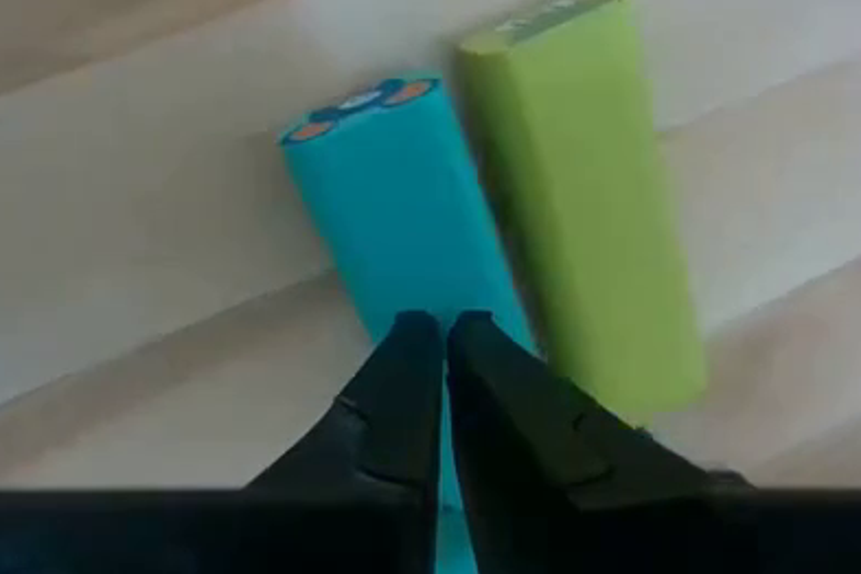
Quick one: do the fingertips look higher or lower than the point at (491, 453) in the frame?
Higher.
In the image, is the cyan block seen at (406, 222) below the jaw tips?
No.
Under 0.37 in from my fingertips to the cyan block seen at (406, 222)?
No.
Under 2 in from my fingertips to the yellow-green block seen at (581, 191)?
Yes.
